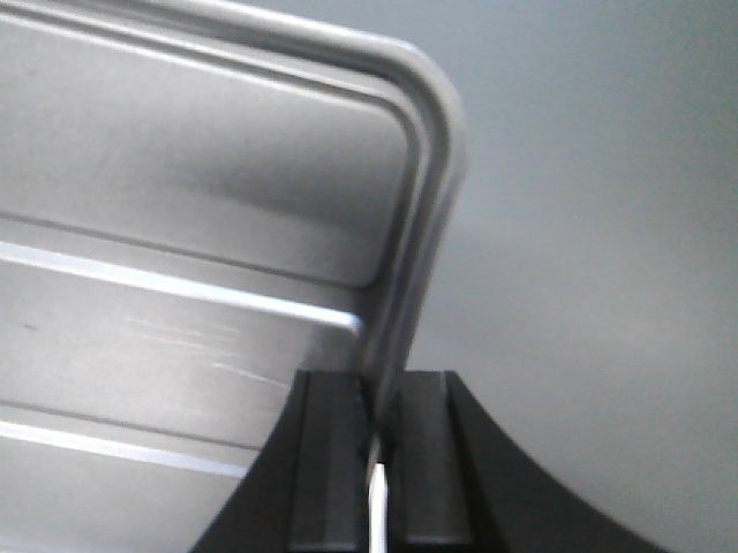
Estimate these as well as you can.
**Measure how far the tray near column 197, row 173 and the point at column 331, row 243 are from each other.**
about 2.9 cm

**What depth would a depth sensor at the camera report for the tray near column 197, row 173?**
about 11.1 cm

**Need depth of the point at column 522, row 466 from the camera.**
about 7.9 cm

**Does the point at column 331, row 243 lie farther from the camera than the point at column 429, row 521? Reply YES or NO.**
YES

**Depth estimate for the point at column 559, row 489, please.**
about 7.4 cm

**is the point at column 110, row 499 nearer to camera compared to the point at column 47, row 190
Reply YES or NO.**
NO

